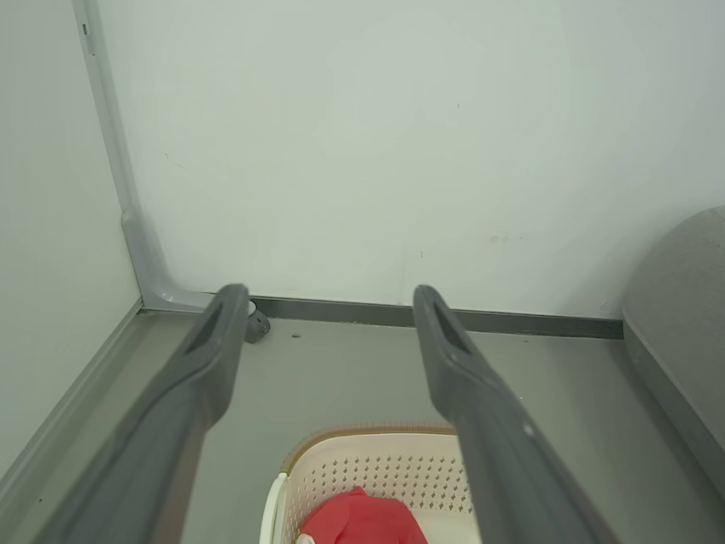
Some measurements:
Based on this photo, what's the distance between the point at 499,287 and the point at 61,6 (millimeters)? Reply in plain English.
The actual distance between the point at 499,287 and the point at 61,6 is close to 781 mm.
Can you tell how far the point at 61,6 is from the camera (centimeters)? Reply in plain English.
The point at 61,6 appears at a camera distance of 47.0 cm.
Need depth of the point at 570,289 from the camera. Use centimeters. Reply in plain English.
Relative to the camera, the point at 570,289 sits at a depth of 78.8 cm.
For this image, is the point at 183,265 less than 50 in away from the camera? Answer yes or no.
Yes.
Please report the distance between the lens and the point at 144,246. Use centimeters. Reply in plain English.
The camera sees the point at 144,246 at a depth of 68.8 cm.
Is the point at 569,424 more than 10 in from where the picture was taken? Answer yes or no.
Yes.
